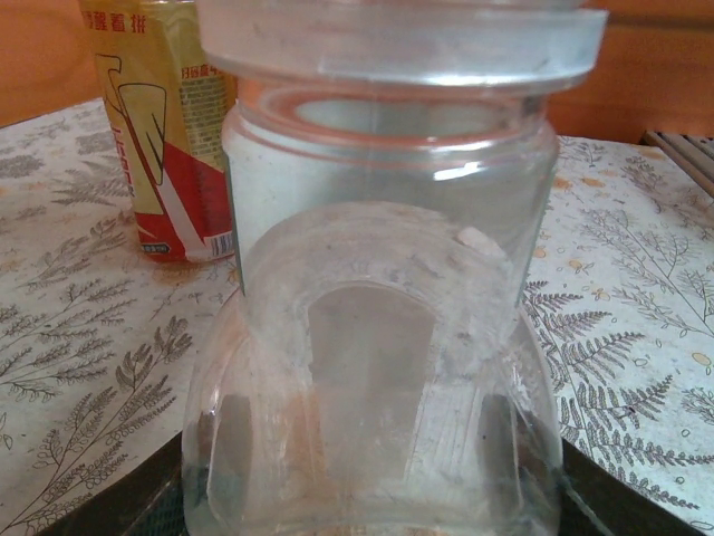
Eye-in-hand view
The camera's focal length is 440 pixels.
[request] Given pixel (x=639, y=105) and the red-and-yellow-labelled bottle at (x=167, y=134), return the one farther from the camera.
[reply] Pixel (x=639, y=105).
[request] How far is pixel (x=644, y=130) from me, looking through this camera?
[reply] 55.3 cm.
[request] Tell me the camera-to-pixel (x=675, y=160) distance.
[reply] 46.6 cm.
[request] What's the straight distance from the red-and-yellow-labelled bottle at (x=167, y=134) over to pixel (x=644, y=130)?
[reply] 58.3 cm.
